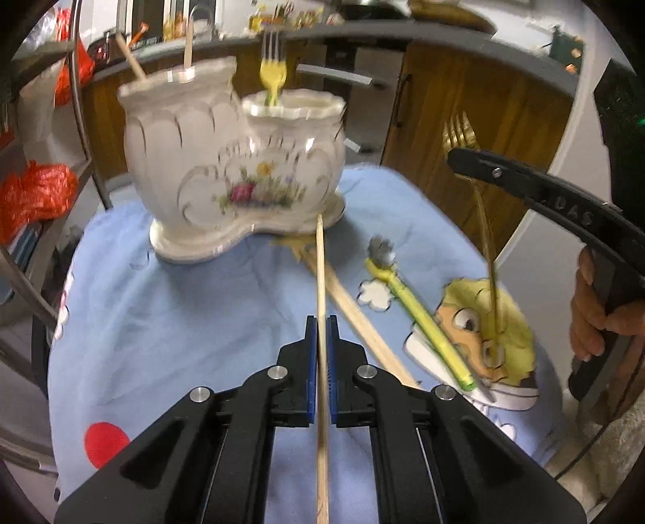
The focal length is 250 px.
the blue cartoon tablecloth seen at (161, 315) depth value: 15.4 cm.
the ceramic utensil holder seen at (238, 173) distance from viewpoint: 15.0 cm.
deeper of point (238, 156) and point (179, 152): Point (238, 156).
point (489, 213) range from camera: 40.0 cm.
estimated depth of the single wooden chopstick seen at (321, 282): 14.2 cm.
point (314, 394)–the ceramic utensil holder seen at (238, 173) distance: 13.8 cm.
